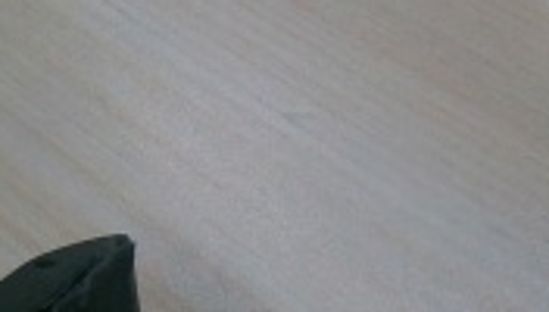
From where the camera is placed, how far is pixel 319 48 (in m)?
0.126

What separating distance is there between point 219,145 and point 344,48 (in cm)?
2.9

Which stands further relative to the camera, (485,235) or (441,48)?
(441,48)

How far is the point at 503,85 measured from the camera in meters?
0.116

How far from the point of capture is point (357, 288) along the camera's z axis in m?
0.101

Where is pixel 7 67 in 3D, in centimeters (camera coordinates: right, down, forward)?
(-4.7, -1.6, 13.5)

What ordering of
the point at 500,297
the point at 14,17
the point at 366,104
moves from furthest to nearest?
the point at 14,17 > the point at 366,104 > the point at 500,297

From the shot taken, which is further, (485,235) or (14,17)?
(14,17)

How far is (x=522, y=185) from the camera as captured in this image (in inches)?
4.14

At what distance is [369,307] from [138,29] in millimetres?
70

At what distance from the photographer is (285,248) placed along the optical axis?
0.107 metres

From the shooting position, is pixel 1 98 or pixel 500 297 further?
pixel 1 98

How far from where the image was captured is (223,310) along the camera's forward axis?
0.103m

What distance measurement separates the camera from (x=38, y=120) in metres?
0.128

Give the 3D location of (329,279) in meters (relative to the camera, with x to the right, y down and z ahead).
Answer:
(0.008, 0.019, 0.103)

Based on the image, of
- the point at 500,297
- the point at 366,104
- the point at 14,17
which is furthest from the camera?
the point at 14,17

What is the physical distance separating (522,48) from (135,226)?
73mm

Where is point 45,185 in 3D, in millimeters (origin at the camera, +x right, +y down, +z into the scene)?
(-37, 5, 120)

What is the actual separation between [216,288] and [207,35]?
0.050m

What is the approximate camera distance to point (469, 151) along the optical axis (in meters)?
0.110

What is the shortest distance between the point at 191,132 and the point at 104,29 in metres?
0.030

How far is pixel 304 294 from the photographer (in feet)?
0.335
